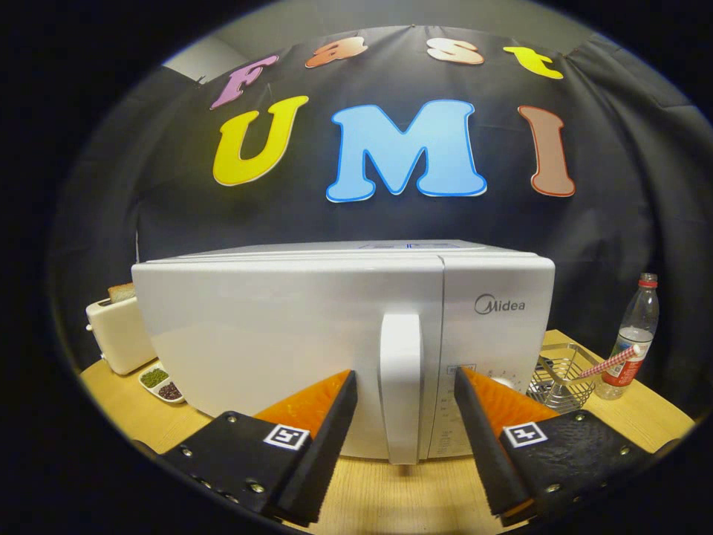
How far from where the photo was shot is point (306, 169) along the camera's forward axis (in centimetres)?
51.0

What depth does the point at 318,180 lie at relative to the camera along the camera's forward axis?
50.5cm

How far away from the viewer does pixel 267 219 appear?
54.4 cm

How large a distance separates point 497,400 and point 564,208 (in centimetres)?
56.2

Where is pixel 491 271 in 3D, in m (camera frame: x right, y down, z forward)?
(0.069, 0.002, 0.113)

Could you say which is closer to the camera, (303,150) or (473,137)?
(473,137)

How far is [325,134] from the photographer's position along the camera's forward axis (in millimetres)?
493

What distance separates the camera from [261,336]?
5.80 inches

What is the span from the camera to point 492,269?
11.2 cm

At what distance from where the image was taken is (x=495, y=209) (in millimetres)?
430

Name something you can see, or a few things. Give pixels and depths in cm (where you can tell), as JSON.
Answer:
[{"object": "toaster", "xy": [119, 334]}, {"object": "microwave", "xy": [281, 327], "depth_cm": 14.2}, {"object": "white door handle", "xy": [400, 386]}, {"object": "wooden desk", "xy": [400, 498]}, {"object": "wire basket", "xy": [564, 375]}, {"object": "small dish", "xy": [161, 383]}]

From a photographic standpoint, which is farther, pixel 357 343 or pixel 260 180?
pixel 260 180

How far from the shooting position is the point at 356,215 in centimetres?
49.3

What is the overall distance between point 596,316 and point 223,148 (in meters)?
1.185

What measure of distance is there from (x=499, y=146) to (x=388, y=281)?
51.4cm

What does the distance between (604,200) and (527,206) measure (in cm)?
27.0

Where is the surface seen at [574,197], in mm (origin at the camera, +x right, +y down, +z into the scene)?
(501, -207, 382)
